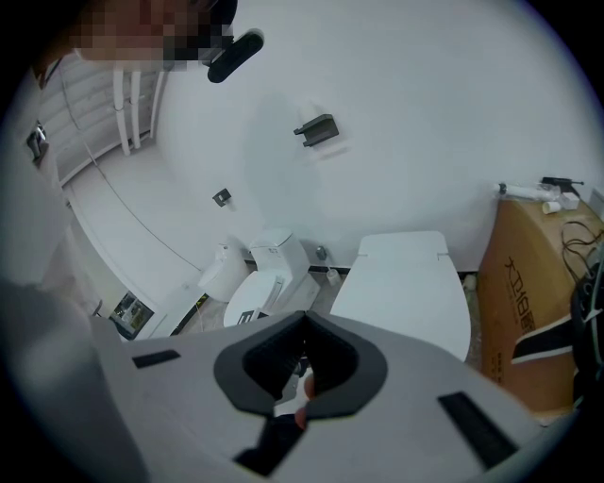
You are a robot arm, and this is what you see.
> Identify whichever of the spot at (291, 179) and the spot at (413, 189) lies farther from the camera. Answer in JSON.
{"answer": "spot at (291, 179)"}
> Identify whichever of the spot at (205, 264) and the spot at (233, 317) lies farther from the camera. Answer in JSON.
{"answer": "spot at (205, 264)"}
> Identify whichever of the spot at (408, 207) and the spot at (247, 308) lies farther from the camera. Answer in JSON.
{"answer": "spot at (247, 308)"}
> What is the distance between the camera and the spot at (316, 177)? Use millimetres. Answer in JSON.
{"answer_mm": 758}
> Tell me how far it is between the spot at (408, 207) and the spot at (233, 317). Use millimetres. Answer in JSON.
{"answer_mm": 1160}
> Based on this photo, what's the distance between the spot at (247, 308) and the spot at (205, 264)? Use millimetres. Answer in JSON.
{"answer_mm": 1810}
